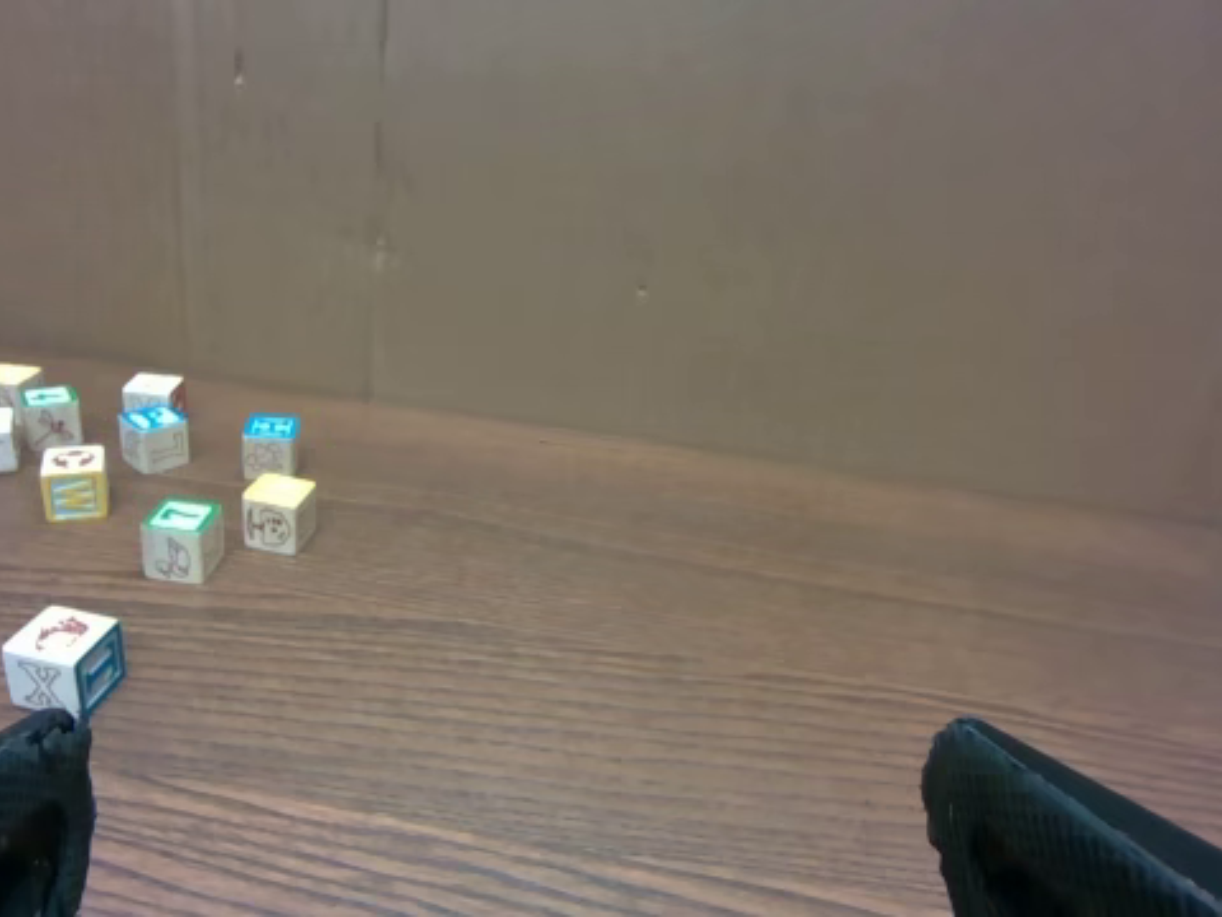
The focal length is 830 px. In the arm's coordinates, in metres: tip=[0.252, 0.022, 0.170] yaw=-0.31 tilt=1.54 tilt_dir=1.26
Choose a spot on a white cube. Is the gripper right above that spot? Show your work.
White cube: at (64, 661)
Spot straight below the gripper: below the image
Offset right in the image ~ -0.162 m
Offset up in the image ~ 0.174 m
Image right, in the arm's axes = (cos(yaw), sin(yaw)) = (cos(-0.31), sin(-0.31)) = (0.952, -0.305)
Image up, in the arm's axes = (-sin(yaw), cos(yaw)) = (0.305, 0.952)
Move = offset right * image right + offset up * image up = -0.162 * (0.952, -0.305) + 0.174 * (0.305, 0.952) = (-0.101, 0.215) m
New position = tip + move = (0.252, 0.022) + (-0.101, 0.215) = (0.151, 0.237) m
Length of the move = sqrt((-0.101)**2 + 0.215**2) = 0.238 m
Lined up (within 0.02 m)? 0.238 >= 0.02, so no
